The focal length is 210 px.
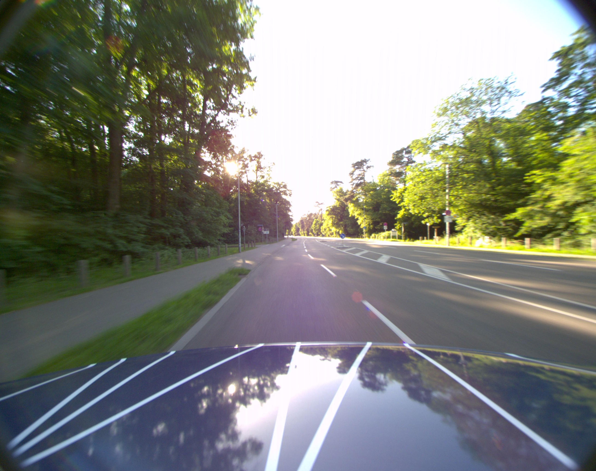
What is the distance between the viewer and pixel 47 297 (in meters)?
5.79

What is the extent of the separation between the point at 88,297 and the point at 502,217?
30.6 m

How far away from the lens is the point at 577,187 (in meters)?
12.3

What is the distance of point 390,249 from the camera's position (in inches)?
793

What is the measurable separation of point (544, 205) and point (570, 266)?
804cm

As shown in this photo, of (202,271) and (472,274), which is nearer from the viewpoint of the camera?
(472,274)

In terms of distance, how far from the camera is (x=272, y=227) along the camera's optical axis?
163 feet

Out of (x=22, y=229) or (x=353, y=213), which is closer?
(x=22, y=229)

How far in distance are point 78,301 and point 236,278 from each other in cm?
435

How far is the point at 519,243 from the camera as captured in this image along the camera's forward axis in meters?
16.8

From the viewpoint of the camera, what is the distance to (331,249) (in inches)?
920

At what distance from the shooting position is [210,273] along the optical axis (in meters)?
9.40

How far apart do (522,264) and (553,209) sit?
622 cm

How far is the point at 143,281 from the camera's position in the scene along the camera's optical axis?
317 inches

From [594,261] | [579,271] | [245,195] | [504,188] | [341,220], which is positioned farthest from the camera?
[341,220]

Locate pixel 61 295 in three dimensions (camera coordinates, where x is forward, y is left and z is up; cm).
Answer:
(585, 664, -161)

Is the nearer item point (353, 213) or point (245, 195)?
point (245, 195)

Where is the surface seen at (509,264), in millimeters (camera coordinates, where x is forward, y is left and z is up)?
(9396, -9444, -1207)

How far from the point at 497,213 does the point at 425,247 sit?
7.11 metres

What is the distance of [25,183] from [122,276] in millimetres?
4150

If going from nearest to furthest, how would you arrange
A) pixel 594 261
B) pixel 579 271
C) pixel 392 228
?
pixel 579 271
pixel 594 261
pixel 392 228

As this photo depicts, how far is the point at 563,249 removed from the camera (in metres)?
13.6

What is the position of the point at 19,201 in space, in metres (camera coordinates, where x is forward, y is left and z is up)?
(6.77, 9.05, 1.17)
